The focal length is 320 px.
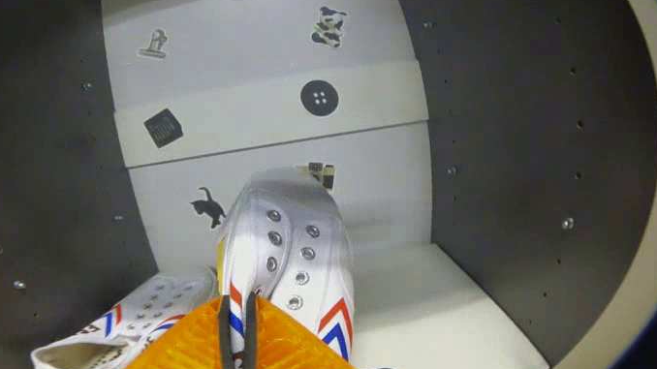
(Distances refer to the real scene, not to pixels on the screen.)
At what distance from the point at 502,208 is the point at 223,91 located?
0.941ft

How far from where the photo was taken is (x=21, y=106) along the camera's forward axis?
13.8 cm

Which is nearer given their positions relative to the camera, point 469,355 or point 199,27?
point 469,355

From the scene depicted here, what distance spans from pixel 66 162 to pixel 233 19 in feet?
0.768

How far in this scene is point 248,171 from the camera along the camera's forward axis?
0.321 m

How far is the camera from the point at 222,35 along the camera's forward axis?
28.4 centimetres

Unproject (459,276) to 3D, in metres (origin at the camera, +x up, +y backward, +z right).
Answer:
(-0.103, -0.286, 0.135)

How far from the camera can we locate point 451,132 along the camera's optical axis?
288mm

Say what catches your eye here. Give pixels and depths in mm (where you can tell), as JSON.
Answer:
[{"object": "back panel", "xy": [254, 50], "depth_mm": 293}, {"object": "white canvas sneaker", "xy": [293, 249]}, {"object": "open shoe cabinet", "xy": [2, 127], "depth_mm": 119}, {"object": "white cabinet floor", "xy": [439, 330], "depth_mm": 220}]

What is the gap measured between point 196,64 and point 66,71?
13.6 cm

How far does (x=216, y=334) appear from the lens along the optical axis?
0.333 feet

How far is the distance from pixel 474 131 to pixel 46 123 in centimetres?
34.8

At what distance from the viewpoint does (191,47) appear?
281 millimetres

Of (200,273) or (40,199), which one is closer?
(40,199)

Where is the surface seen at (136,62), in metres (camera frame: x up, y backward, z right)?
(0.154, -0.274, -0.201)

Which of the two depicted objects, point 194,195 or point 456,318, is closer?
point 456,318

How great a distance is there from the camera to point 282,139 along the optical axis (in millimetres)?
318

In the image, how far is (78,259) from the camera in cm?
19.0
